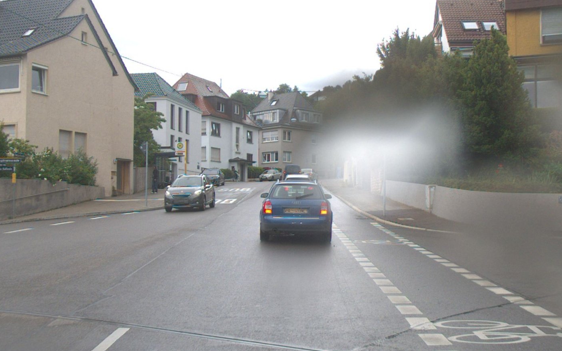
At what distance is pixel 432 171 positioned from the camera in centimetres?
2788

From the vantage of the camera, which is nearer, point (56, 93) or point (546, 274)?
point (546, 274)

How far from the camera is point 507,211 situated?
20435mm

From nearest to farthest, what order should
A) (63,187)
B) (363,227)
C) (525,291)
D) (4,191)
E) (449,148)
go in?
1. (525,291)
2. (363,227)
3. (449,148)
4. (4,191)
5. (63,187)

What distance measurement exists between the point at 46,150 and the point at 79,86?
4.29 metres

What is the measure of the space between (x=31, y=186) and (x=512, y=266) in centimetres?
2376

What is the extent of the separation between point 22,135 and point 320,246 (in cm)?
2308

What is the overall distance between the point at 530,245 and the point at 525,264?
4.08 m

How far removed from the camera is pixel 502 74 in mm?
20541

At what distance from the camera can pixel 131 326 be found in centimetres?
677

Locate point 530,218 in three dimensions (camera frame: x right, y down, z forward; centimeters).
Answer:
(785, 129, 2012)

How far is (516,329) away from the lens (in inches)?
259

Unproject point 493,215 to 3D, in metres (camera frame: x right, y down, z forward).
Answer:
(6.86, 1.23, 20.66)

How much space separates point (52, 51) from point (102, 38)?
7.34 m

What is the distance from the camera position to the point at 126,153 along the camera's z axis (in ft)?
143

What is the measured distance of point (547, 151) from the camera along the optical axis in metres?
21.3

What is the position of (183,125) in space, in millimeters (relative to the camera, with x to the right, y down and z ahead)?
(-9926, -4879, 66649)

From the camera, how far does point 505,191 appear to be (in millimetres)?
20868

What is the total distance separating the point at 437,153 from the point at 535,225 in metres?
6.14

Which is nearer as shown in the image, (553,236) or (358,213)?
(553,236)

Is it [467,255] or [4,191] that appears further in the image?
[4,191]

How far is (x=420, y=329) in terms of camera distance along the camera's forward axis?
6711 millimetres

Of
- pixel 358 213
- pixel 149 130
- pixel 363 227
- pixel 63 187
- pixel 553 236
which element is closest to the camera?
pixel 553 236
